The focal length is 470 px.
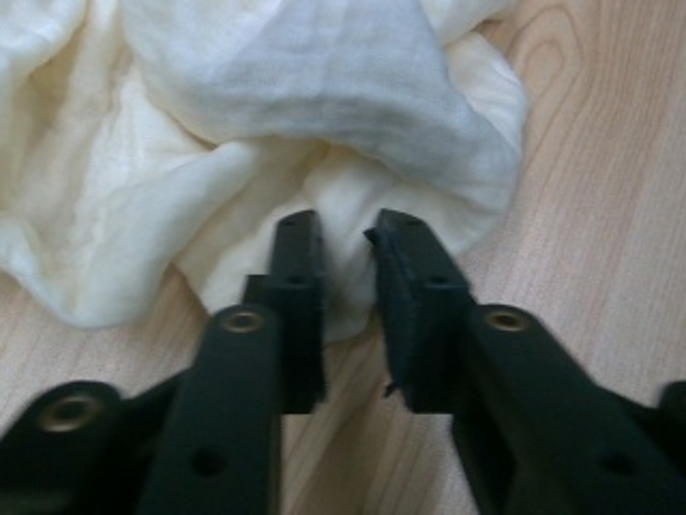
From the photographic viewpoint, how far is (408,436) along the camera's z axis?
0.337ft

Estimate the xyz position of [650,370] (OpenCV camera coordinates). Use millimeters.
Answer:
(70, 26, 109)

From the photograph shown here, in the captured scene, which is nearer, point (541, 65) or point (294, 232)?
point (294, 232)

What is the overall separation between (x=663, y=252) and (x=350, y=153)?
3.21 inches

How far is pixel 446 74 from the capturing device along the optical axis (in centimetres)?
9.6

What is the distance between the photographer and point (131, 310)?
0.095m

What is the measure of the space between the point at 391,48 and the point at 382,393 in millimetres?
73

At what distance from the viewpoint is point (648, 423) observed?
6.4 centimetres

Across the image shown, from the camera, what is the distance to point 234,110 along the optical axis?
0.093 metres

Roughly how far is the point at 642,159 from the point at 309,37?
0.094 meters

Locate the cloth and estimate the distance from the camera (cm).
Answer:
(185,162), 10.2 cm

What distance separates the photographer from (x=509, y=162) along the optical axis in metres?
0.102

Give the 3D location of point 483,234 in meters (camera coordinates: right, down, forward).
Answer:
(0.031, -0.005, 0.107)

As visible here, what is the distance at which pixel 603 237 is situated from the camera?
0.119 meters

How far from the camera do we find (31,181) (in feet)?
0.326

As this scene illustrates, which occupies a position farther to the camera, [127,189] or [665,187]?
[665,187]

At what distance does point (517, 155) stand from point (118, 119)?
0.097 m

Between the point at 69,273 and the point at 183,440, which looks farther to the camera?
the point at 69,273
